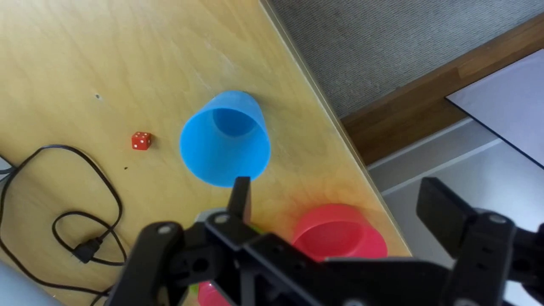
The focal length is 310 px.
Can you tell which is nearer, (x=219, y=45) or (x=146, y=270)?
(x=146, y=270)

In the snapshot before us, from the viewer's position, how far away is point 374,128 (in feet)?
3.884

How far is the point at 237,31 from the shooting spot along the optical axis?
0.978 ft

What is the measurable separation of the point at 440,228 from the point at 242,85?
23.7cm

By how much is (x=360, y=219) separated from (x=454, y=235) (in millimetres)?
236

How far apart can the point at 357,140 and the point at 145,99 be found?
994mm

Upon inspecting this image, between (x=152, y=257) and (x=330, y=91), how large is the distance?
3.560ft

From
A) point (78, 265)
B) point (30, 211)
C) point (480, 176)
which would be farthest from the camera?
point (480, 176)

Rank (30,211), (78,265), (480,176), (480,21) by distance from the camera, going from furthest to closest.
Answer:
1. (480,21)
2. (480,176)
3. (78,265)
4. (30,211)

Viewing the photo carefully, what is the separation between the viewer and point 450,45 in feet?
3.448

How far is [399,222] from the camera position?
37.93 inches

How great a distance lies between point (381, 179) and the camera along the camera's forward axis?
1.154 m

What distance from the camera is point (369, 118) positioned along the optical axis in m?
1.164

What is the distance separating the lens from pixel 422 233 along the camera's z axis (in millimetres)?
890

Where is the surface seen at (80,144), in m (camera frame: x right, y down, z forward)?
(-0.217, -0.011, 0.350)

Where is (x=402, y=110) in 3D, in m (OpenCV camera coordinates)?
(0.475, -0.162, 1.151)

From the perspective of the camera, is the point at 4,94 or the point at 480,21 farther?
the point at 480,21

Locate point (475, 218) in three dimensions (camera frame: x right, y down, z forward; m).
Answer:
(0.076, 0.024, 0.118)

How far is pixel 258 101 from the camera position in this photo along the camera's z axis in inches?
12.99

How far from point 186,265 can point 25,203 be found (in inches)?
15.44

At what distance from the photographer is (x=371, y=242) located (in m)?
0.389

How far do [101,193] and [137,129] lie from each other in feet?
0.338

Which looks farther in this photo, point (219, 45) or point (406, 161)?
point (406, 161)
